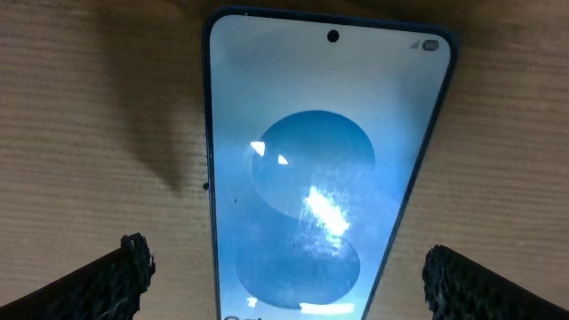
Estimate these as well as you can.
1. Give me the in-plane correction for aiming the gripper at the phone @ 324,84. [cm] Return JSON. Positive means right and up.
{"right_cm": 1.3, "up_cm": 5.3}
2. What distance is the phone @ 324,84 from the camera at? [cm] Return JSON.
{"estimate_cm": 9.3}
